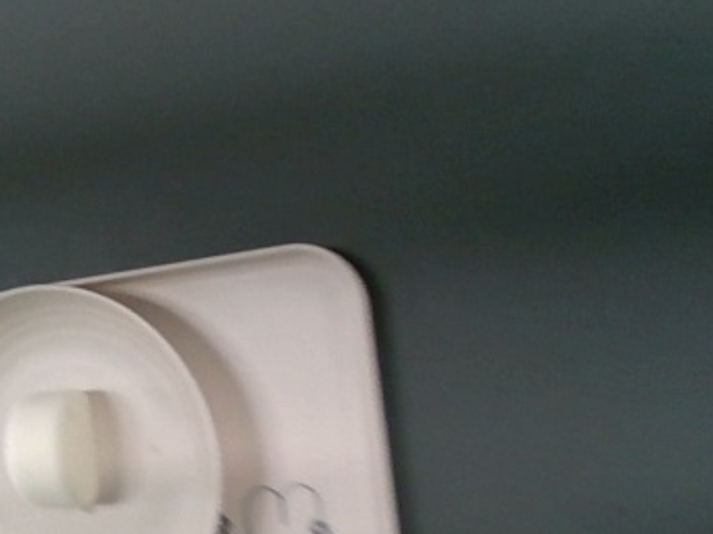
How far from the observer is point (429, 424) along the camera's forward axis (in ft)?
1.29

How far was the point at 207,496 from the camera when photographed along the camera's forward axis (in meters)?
0.41

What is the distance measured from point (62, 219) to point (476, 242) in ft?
0.74

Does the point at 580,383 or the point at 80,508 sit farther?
the point at 80,508

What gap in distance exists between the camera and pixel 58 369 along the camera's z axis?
16.77 inches

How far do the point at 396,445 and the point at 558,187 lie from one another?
14.5 centimetres

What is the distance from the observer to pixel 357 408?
0.40 meters

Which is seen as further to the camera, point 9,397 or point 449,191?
point 9,397

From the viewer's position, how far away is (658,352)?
1.235ft

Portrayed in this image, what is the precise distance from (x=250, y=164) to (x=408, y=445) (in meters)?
0.17

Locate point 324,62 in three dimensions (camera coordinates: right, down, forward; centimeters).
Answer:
(-1.7, -10.4, 41.3)

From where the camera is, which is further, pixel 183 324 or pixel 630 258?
pixel 183 324

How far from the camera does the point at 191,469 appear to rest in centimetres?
41.0

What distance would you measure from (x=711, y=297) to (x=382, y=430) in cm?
16.0

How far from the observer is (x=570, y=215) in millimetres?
387

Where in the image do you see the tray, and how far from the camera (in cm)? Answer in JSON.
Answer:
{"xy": [306, 363], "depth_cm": 40.1}

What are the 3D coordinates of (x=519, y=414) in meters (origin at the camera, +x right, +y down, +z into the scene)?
(0.077, 0.070, 0.385)

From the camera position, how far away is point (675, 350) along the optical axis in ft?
1.23
